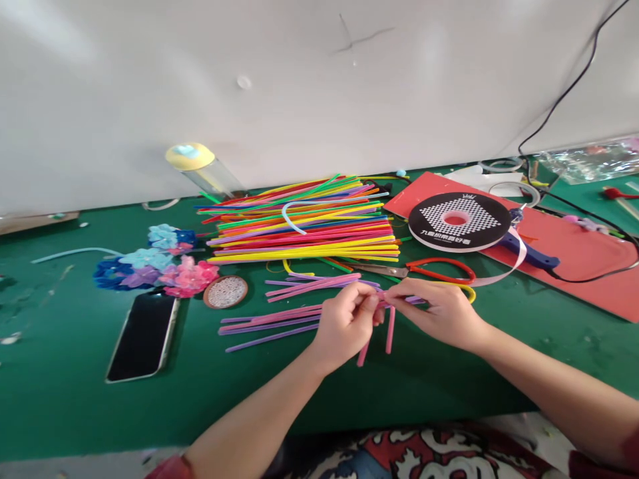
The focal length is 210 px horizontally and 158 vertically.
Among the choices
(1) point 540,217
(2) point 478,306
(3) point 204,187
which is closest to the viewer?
(2) point 478,306

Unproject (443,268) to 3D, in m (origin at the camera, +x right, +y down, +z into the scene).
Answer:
(0.198, 0.061, 0.307)

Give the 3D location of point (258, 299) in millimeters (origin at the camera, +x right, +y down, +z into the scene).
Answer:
(-96, 128, 356)

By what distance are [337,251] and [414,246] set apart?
0.140 m

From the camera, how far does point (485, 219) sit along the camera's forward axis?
292 mm

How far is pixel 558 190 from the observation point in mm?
334

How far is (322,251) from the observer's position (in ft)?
1.117

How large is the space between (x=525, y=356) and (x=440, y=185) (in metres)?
0.367

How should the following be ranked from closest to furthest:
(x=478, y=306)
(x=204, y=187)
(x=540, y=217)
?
(x=478, y=306)
(x=540, y=217)
(x=204, y=187)

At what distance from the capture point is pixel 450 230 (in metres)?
0.305

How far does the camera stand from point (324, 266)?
0.358m

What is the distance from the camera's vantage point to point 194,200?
581 millimetres

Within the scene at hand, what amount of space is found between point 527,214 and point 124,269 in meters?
0.670

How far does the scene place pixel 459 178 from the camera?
39.0 centimetres

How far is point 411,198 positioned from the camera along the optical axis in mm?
386

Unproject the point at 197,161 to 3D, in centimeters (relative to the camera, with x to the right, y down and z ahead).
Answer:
(-19.4, -16.8, 37.2)

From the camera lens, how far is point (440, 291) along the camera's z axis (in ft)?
0.601

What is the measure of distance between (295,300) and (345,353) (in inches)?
5.91

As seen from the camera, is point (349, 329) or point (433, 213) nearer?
point (349, 329)

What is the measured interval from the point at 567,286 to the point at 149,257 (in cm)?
64.8

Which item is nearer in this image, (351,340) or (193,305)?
(351,340)

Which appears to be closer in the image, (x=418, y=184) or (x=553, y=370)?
(x=553, y=370)

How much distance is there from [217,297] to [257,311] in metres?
0.078
